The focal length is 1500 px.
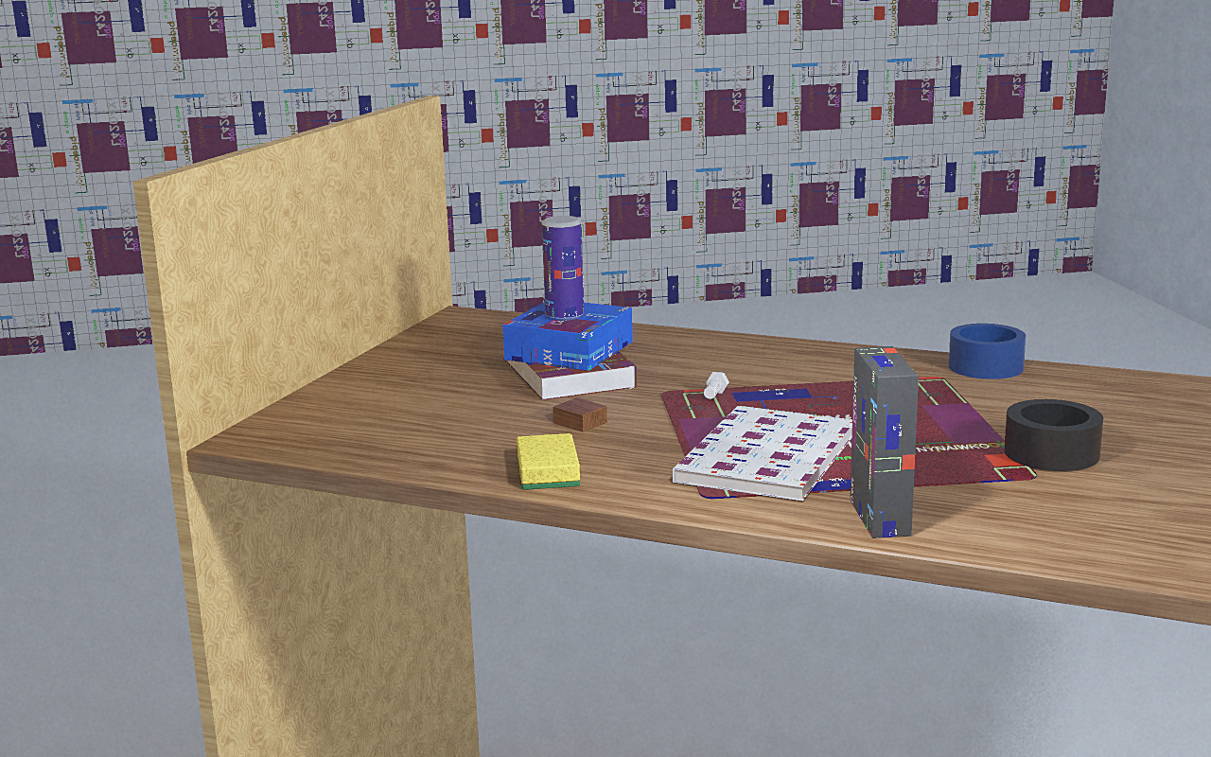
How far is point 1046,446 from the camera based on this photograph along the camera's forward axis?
1679 mm

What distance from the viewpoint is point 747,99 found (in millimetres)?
5276

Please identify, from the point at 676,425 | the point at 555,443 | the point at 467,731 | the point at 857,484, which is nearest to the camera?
the point at 857,484

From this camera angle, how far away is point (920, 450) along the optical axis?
175.3cm

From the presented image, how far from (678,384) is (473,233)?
331.7 cm

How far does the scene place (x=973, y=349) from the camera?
6.538 feet

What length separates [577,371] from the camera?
1974 mm

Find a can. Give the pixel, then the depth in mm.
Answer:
(563, 267), 1993 mm

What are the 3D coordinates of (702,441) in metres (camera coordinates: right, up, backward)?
(0.114, -0.074, -1.754)

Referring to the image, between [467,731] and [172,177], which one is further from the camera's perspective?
[467,731]

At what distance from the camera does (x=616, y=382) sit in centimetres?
199.1

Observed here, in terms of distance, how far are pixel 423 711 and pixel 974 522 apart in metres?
1.200

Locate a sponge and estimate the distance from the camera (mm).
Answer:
(548, 462), 1683 mm

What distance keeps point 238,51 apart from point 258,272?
3213mm

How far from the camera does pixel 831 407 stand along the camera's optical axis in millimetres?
1901

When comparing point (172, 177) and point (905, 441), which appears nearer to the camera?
point (905, 441)

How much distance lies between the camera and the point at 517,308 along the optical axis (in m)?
5.351

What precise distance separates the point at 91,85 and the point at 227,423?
333.9 cm

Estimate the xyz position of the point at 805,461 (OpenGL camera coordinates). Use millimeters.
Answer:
(225, -93, -1687)
